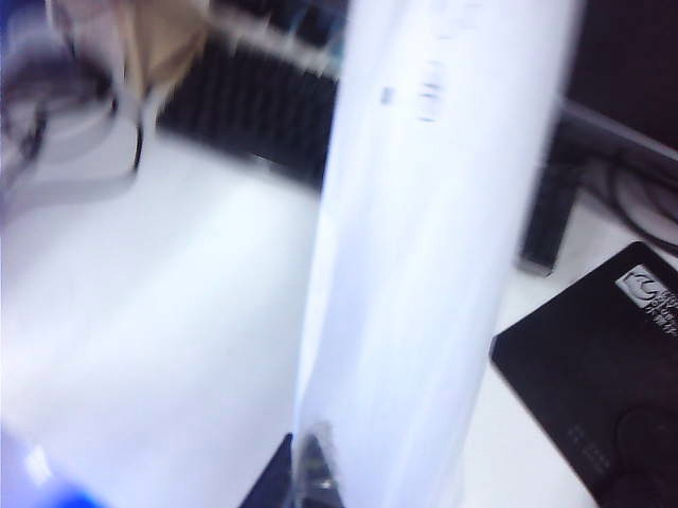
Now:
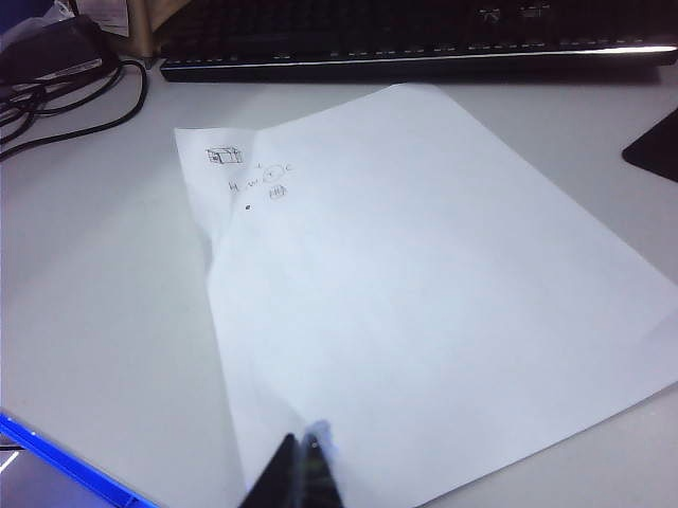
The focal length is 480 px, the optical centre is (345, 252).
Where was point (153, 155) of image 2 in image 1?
[151, 241]
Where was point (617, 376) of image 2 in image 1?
out of view
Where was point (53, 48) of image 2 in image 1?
[48, 73]
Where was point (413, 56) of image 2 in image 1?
hidden
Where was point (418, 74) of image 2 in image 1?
hidden
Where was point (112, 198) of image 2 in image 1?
[120, 289]
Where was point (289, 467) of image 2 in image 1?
on the gripper
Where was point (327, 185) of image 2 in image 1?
[285, 318]
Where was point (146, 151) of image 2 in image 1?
[145, 236]
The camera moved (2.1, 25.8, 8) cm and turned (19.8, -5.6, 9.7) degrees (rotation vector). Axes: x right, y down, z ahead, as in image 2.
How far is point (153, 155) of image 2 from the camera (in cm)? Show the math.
Match in image 1: (151, 241)
Lens distortion: small
Without the rotation = (151, 241) rotated by (-19.8, 5.6, -9.7) degrees = (209, 440)
Parallax in y = 440 - 155 = 285 px
Pixels from centre = 440 - 252 = 188 px
Depth = (focal length · move down - pixels from centre · move ahead) / parallax = (480 · 25.8 - 188 · 8) / 285 = (12384 - 1504) / 285 = 10880 / 285 = 38.2 cm
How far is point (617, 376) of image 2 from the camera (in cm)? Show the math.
Match in image 1: out of view, so can't triangulate
Depth by eye ≈ 20.0 cm
